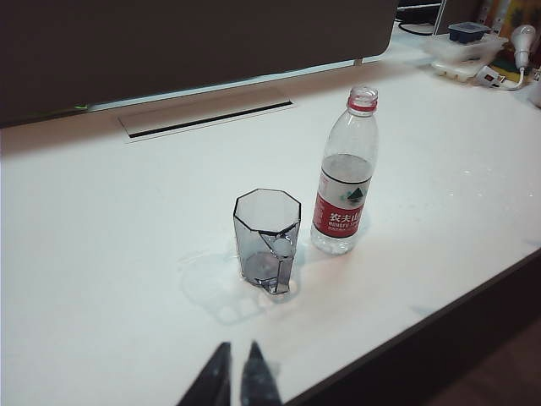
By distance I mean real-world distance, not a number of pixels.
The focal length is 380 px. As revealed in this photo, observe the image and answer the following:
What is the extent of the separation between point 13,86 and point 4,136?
0.095 m

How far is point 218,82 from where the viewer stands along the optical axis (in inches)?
35.96

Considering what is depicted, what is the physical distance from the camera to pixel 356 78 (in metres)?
1.053

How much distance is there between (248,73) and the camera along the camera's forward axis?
3.072 feet

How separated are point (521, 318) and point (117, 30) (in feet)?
4.712

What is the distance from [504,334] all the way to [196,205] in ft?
3.740

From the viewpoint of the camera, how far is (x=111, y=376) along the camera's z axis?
15.31 inches

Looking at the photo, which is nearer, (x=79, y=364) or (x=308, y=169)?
(x=79, y=364)

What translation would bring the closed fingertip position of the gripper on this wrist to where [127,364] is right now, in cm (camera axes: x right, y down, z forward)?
(-14.6, 12.9, 30.4)

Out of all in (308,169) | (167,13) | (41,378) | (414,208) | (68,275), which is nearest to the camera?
(41,378)

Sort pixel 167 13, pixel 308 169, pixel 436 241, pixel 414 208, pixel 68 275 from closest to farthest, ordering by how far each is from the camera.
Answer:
pixel 68 275, pixel 436 241, pixel 414 208, pixel 308 169, pixel 167 13

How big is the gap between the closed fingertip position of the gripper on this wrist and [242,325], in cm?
36.4

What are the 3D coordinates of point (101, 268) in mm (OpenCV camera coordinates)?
(-225, 83, 494)

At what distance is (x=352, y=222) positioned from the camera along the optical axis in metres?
0.501

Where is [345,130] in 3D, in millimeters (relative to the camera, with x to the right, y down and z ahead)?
(77, -83, 437)

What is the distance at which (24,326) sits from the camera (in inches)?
16.73

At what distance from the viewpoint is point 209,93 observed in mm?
918

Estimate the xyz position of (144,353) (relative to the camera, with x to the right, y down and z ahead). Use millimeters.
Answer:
(-141, 159, 410)

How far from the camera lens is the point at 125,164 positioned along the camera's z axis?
674 mm

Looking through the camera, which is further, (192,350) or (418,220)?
(418,220)

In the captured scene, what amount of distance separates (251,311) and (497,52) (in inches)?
41.98

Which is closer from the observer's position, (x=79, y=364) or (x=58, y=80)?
(x=79, y=364)

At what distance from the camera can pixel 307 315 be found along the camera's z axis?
457 mm

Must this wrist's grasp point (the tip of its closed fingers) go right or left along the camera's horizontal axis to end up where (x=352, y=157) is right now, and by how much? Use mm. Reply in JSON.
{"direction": "right", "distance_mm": 95}

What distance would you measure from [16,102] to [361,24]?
828 mm

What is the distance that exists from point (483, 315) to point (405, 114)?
2.629 feet

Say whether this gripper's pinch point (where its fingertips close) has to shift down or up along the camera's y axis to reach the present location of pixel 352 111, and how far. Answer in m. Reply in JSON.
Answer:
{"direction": "up", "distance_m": 0.141}
